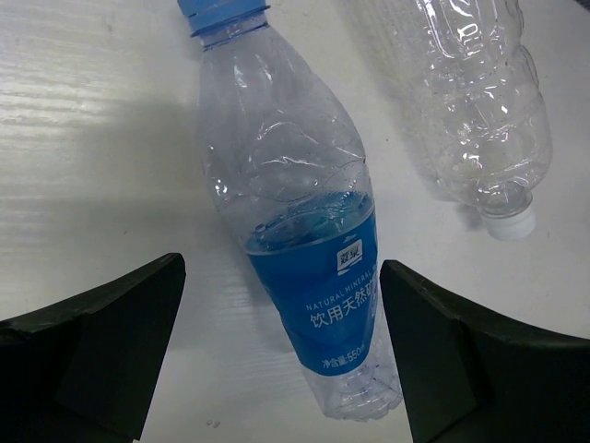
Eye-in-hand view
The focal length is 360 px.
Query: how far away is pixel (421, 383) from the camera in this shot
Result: ~10.2 centimetres
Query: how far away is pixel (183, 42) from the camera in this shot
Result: ~16.4 centimetres
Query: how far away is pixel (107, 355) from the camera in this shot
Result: ~9.2 centimetres
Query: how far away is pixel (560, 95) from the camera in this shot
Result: ~28.1 centimetres
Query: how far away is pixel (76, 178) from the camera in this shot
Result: ~15.7 centimetres
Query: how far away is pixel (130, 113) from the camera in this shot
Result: ~16.1 centimetres
